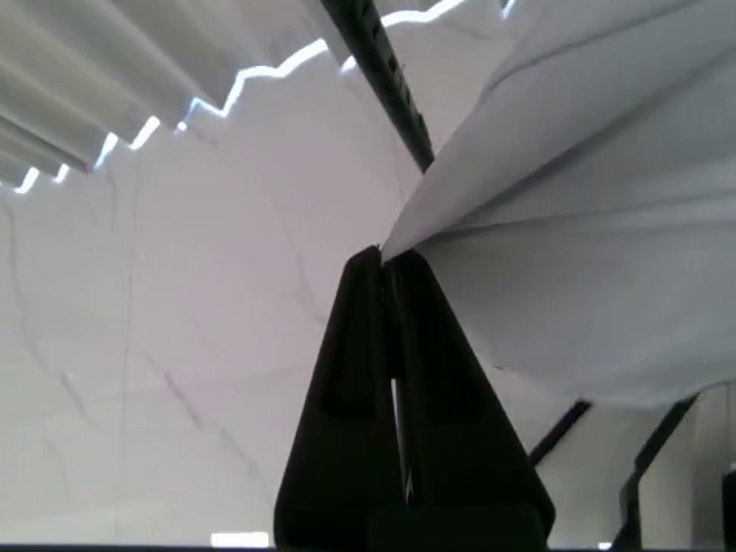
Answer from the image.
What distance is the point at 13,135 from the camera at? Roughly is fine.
Looks like 134 cm.
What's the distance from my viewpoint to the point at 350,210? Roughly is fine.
It's roughly 118 cm from the lens.
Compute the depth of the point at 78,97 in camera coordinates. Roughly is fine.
About 130 cm.
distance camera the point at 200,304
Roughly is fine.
Approximately 124 cm.
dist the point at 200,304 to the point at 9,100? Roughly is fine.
Around 74 cm, point to point.
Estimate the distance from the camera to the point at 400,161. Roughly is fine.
Maybe 117 cm.
